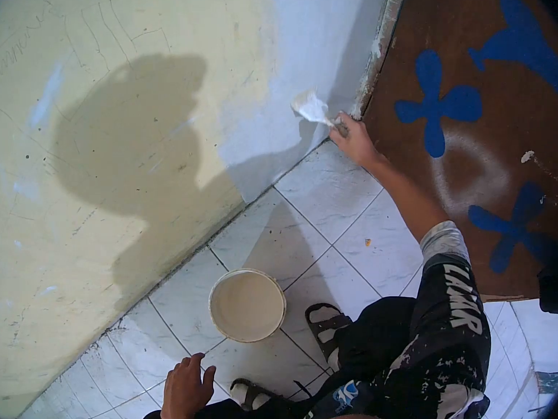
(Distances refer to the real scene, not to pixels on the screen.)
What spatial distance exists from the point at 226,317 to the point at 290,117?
54.4 cm

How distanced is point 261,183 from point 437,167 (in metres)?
0.57

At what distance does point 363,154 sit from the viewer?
0.44m

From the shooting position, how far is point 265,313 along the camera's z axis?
2.028ft

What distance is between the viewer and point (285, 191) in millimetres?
765

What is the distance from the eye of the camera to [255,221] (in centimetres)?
73.7

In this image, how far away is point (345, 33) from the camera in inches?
14.99

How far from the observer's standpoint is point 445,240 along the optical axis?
0.909ft

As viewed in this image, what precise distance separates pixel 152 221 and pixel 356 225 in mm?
606

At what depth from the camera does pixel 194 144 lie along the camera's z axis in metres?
0.35

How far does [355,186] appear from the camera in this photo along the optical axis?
0.77m

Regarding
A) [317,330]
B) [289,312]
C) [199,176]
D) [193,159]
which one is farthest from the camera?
[289,312]

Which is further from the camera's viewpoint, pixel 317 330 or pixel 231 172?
pixel 317 330

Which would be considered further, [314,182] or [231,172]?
[314,182]

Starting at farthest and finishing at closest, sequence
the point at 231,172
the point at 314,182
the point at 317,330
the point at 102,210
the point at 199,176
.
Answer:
the point at 314,182, the point at 317,330, the point at 231,172, the point at 199,176, the point at 102,210

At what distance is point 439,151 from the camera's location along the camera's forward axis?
1.651 feet

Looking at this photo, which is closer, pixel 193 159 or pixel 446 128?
pixel 193 159

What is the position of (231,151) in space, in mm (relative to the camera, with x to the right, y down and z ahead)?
(-100, -122, 450)

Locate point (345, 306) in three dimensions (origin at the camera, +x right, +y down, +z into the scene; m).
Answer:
(0.209, 0.302, 0.629)

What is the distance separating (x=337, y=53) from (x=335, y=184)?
0.45 m

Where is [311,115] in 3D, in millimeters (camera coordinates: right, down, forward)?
(78, -217, 482)

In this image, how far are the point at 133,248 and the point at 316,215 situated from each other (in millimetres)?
556

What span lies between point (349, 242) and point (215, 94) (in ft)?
1.93
